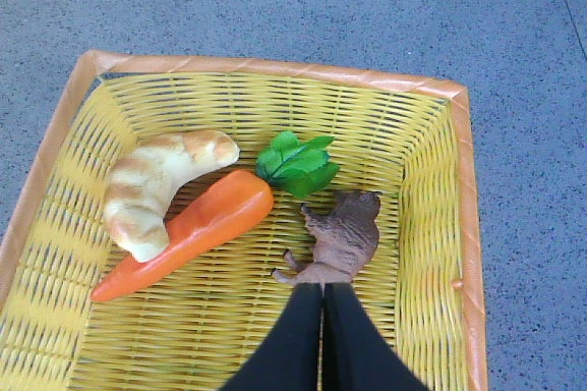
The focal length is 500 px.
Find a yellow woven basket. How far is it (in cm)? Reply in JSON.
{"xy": [100, 375], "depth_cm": 33.5}
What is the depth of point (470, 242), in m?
0.324
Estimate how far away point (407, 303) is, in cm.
35.5
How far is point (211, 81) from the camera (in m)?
0.374
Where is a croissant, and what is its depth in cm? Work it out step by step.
Location: (143, 183)
Opposite edges: (113, 238), (201, 130)
Apparent size = sqrt((201 - 113)**2 + (238 - 130)**2) = 139 px
True size ~ 10.1 cm
Depth = focal length * true size / apparent size = 500 * 10.1 / 139 = 36.3 cm
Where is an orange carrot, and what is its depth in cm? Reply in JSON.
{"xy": [238, 202], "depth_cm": 35.1}
